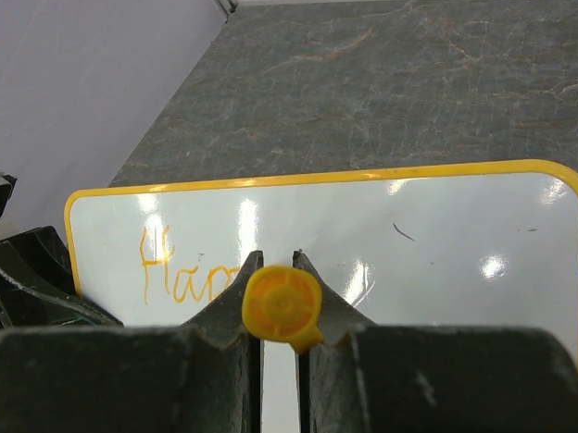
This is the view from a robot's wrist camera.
How far apart are the spot at pixel <235, 169> and the spot at pixel <280, 79> in real space, point to point? about 164mm
How far apart are the spot at pixel <473, 426> and the spot at pixel <479, 241> in real space, point to point? about 158mm
How far apart are the spot at pixel <164, 96> and the spot at pixel <144, 75> in real space, point to point? about 56mm
From this vantage point, how far off is the spot at pixel <235, 169>? about 510mm
